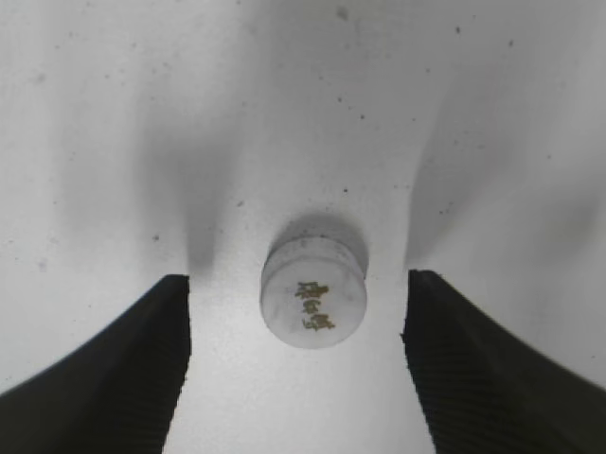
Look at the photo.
(1) Depth-wise, which is further back, the surface at (258, 350) or the surface at (60, 81)?
Solution: the surface at (258, 350)
(2) Depth check: which is nearer the camera, the surface at (83, 293) or the surface at (6, 14)?
Solution: the surface at (6, 14)
(3) If I'm looking through this camera, how far away is the surface at (35, 344)?
Solution: 14.3 cm
(4) The surface at (83, 293) and the surface at (433, 18): distance?
Solution: 11.9 cm
(5) how far away is the surface at (77, 15) from the camera in this shot
Solution: 10.7 cm
(6) Need depth of the surface at (433, 18) from the camera.
Solution: 10.7 cm
